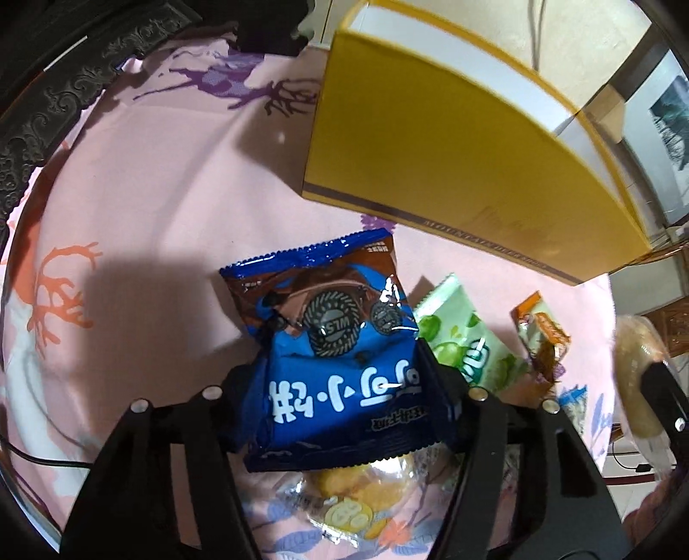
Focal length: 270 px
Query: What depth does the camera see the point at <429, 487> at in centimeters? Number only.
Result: 12.6
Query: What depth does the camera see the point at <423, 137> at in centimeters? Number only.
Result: 11.5
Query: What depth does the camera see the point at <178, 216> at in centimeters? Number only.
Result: 15.2
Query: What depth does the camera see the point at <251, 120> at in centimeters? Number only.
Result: 19.5
